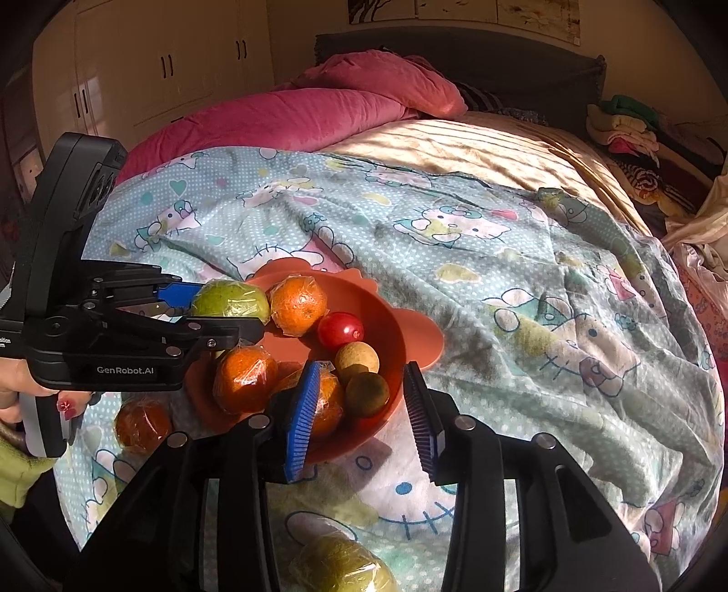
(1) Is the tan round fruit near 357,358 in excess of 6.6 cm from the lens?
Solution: yes
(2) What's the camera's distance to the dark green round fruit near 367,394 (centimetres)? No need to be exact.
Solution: approx. 13 cm
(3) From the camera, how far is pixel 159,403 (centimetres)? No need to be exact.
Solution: approx. 14 cm
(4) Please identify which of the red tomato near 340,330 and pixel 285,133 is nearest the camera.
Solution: the red tomato near 340,330
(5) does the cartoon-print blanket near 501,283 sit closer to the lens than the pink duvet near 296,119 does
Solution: yes
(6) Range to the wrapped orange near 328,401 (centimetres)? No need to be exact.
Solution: approx. 13 cm
